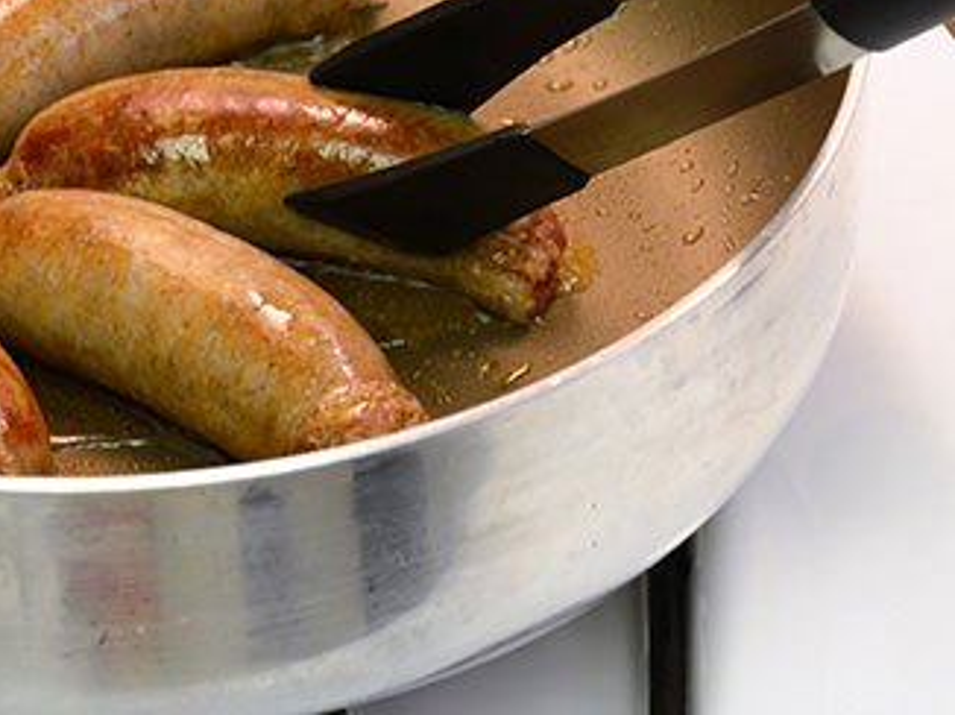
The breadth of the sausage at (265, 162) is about thirty-two millimetres.
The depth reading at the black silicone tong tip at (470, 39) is six hundred forty-nine millimetres.
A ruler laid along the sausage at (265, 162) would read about one hundred five millimetres.
